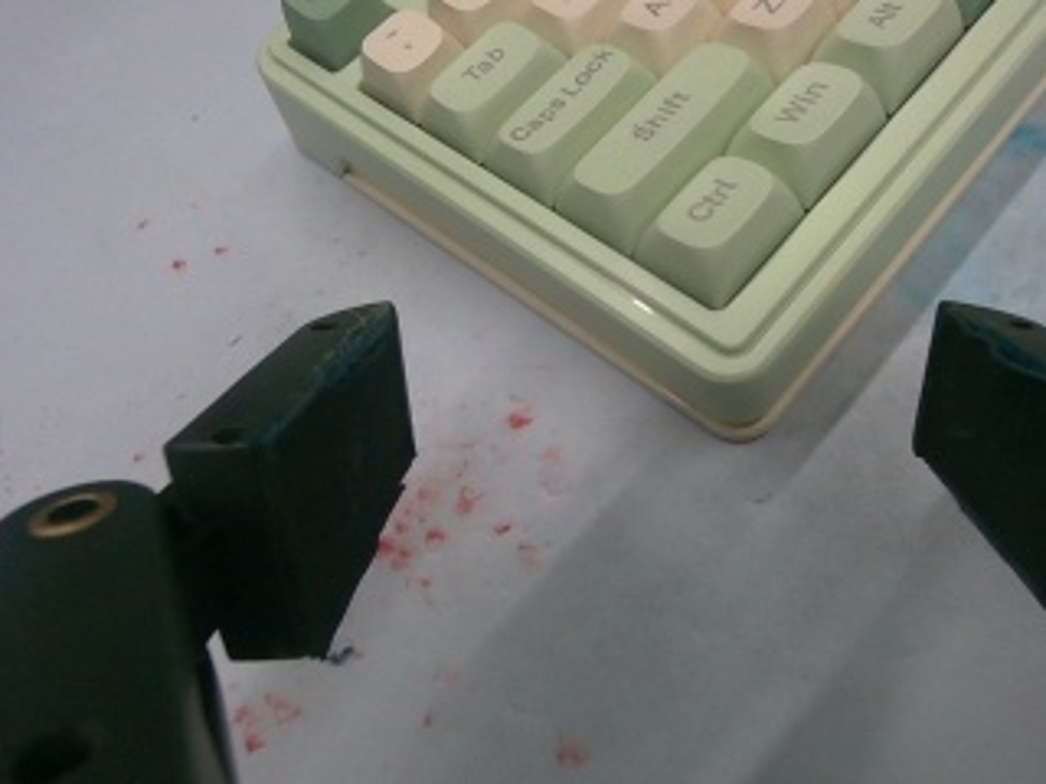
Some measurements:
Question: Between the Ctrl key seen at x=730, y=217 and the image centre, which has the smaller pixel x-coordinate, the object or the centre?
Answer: The centre

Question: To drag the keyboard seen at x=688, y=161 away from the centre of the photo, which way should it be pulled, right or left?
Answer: Right

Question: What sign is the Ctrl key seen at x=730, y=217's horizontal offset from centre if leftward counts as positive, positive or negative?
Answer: Negative

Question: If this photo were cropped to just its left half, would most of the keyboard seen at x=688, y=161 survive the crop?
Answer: No

